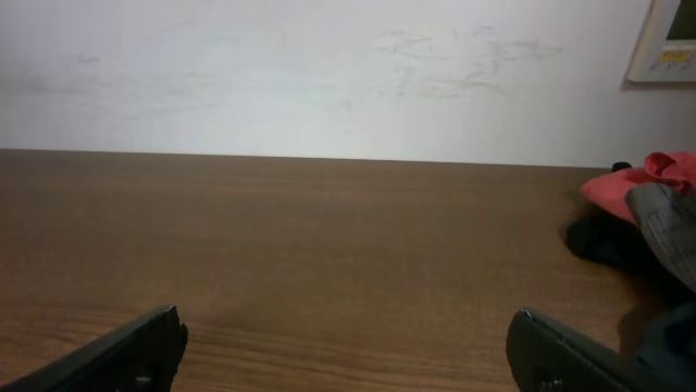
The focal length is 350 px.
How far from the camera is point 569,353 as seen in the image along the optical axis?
0.232ft

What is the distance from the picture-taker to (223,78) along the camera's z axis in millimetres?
595

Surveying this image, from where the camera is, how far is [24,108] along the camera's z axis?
672 mm

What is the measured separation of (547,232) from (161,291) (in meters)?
0.442

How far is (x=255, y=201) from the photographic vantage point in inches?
20.07

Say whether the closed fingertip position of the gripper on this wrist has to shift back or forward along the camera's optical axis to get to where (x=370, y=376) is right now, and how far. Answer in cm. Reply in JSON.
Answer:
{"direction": "forward", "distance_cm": 17.4}

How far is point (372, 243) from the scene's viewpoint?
41.7 centimetres

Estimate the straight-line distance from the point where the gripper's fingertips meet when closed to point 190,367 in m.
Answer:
0.243

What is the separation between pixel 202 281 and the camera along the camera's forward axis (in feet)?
1.200

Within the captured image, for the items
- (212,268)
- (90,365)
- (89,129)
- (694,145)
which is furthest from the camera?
(89,129)

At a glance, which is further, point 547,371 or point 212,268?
point 212,268

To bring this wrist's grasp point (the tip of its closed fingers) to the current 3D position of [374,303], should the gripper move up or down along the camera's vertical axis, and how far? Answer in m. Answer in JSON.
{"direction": "down", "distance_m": 0.068}

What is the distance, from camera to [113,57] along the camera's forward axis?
0.602m

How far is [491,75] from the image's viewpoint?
1.770 ft

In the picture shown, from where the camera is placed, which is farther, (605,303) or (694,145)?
(694,145)

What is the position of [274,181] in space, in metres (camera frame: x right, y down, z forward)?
(-0.112, -0.022, 0.566)

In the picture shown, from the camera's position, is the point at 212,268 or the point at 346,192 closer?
the point at 212,268

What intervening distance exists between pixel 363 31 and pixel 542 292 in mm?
425

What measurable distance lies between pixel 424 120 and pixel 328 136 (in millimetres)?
165

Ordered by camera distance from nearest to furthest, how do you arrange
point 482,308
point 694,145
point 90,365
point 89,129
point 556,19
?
point 90,365 < point 482,308 < point 556,19 < point 694,145 < point 89,129

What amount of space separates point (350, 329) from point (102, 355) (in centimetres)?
26.3

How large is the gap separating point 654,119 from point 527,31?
0.248 metres

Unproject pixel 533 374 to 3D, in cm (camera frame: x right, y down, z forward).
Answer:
(4.5, 4.3, 8.4)

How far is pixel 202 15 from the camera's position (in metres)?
0.552

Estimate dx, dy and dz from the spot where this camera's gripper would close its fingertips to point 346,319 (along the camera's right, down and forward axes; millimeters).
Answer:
(2, 78, 223)

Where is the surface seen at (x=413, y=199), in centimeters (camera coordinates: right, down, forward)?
(9.9, 0.7, 50.7)

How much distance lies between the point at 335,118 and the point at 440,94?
0.177 meters
